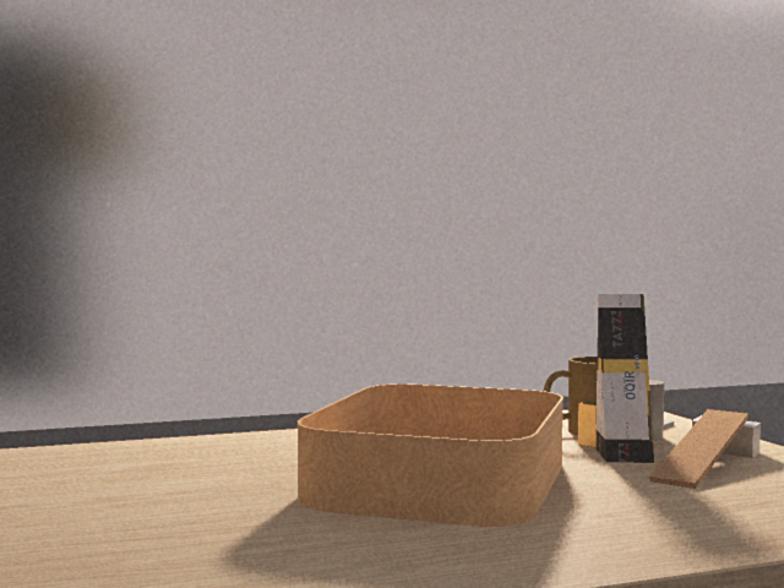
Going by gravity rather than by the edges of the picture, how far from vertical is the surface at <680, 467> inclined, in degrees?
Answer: 78°
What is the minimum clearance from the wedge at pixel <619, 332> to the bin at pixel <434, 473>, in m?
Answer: 0.057m
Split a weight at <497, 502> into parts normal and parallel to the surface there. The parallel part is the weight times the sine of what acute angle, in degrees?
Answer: 90°
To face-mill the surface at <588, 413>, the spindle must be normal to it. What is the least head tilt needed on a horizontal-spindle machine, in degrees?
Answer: 0°
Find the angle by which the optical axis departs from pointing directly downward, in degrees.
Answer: 87°
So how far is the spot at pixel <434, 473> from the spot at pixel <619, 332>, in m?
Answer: 0.409m
